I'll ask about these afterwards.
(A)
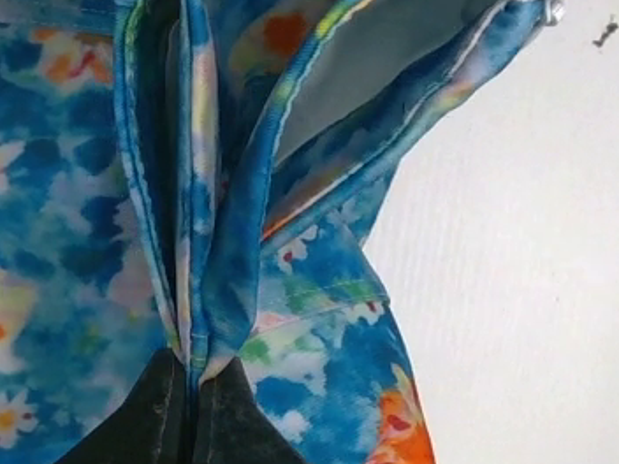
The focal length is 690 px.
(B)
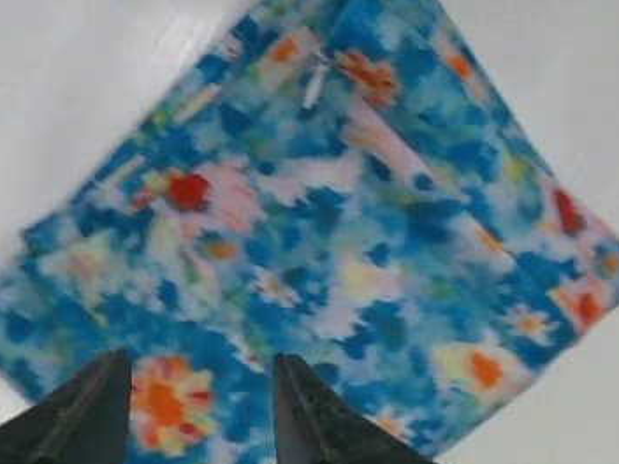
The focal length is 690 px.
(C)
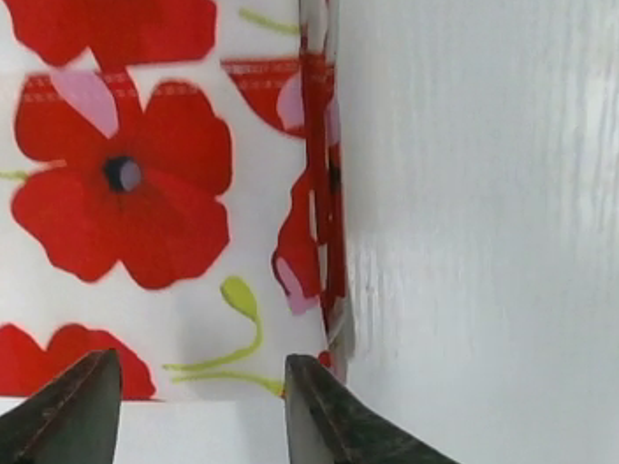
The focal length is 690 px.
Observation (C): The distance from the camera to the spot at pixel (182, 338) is 18.5 centimetres.
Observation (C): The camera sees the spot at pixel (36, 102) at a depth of 16.6 centimetres.
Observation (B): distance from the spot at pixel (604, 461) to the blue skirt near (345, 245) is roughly 17.5 centimetres
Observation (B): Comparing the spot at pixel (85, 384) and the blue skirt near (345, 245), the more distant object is the blue skirt near (345, 245).
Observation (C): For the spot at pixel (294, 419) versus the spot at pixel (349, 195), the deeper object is the spot at pixel (349, 195).
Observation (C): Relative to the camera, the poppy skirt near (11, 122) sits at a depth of 16.8 centimetres.
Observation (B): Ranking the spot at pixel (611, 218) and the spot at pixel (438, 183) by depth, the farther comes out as the spot at pixel (611, 218).
